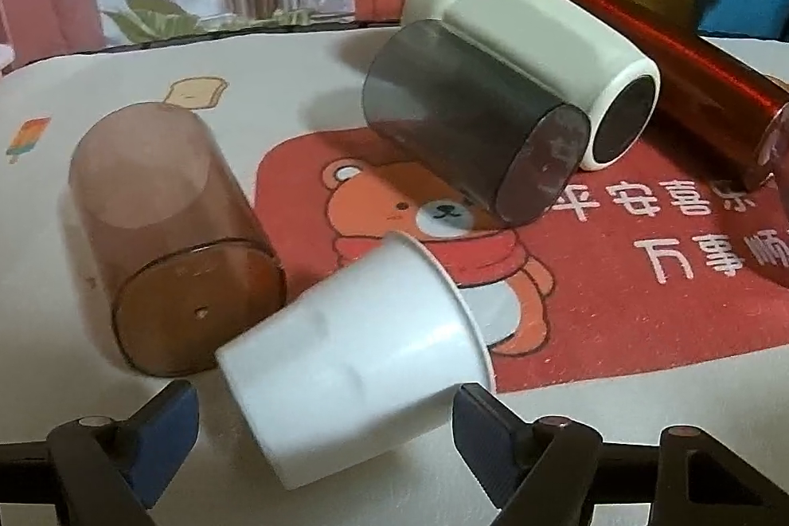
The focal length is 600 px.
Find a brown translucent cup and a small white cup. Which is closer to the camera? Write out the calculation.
Brown translucent cup: pixel (189, 267), depth ≈ 18.1 cm
Small white cup: pixel (353, 371), depth ≈ 15.2 cm
Comparison: 15.2 < 18.1
Closer to the camera: small white cup
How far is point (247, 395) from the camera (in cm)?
15.3
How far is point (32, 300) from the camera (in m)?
0.244
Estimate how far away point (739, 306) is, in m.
0.218
